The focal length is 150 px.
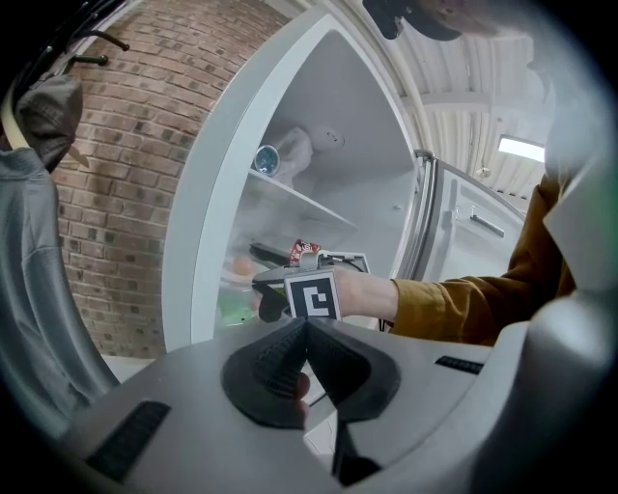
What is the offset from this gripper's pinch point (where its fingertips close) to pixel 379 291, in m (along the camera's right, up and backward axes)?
(0.078, -0.001, -0.053)

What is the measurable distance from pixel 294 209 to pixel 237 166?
54.8cm

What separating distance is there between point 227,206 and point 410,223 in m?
0.43

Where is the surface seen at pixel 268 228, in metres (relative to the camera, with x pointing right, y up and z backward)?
(-0.153, 0.075, -0.558)

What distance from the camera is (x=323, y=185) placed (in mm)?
604

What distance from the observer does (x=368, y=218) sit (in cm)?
44.6

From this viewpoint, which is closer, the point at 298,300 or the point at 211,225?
the point at 211,225

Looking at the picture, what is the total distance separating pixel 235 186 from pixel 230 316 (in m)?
0.39

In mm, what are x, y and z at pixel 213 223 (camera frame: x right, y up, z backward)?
(-58, 15, -80)

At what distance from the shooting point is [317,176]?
60.8cm

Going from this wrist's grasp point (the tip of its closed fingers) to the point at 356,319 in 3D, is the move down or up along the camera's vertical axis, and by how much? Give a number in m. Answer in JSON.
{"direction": "down", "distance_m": 0.175}

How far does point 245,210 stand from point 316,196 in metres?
0.31

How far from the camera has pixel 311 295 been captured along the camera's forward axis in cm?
13.1

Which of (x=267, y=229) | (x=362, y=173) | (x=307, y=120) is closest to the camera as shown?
(x=307, y=120)

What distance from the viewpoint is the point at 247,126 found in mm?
75

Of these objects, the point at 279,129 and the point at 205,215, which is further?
the point at 279,129

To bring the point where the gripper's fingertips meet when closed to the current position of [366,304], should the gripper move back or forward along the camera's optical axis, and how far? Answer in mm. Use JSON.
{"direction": "forward", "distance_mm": 50}

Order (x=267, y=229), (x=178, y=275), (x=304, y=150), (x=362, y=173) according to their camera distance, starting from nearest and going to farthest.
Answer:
(x=178, y=275) < (x=304, y=150) < (x=362, y=173) < (x=267, y=229)

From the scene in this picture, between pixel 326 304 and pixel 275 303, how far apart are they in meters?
0.11

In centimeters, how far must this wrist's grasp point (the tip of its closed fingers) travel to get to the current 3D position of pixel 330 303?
1.9

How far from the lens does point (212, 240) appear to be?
83 mm

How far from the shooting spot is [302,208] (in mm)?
644

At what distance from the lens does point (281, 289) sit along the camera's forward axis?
0.22 meters

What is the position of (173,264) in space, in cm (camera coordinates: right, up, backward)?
(-8.2, -1.1, -7.0)

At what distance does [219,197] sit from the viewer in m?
0.08

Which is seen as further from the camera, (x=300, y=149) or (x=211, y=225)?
(x=300, y=149)

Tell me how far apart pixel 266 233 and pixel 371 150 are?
0.46 meters
